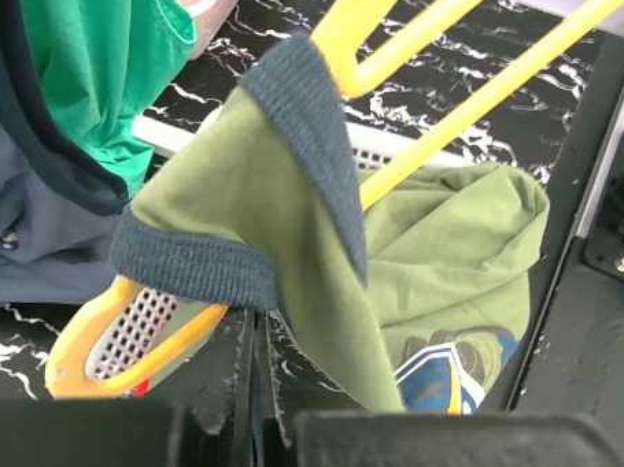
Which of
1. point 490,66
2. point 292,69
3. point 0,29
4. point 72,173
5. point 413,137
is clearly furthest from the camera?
point 490,66

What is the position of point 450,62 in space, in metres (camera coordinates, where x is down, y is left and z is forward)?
(-0.212, -0.170, 0.681)

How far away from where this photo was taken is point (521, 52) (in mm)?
694

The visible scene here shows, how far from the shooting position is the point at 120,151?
1.825ft

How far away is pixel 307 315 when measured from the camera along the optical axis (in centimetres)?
13.6

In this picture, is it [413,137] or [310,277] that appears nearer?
[310,277]

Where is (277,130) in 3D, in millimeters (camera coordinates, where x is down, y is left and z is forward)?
(-20, 7, 105)

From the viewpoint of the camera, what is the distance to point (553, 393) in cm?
47.9

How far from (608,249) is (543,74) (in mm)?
245

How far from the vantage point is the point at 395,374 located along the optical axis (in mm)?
328

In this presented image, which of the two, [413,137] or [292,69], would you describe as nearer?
[292,69]

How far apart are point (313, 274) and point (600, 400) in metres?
0.449

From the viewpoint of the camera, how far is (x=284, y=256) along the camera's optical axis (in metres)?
0.129

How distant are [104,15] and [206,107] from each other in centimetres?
21.5

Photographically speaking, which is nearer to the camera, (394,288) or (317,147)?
(317,147)

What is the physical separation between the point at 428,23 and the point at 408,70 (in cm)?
57.3

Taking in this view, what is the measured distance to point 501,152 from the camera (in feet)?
2.016

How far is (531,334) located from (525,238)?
0.165 meters

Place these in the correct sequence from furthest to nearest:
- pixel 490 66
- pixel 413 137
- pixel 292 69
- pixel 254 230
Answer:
pixel 490 66, pixel 413 137, pixel 254 230, pixel 292 69

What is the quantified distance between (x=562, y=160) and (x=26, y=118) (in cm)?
54.4

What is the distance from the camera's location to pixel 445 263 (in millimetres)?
385

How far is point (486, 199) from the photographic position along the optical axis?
405 millimetres

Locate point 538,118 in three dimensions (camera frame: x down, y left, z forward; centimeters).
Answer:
(-13.3, -26.0, 64.2)
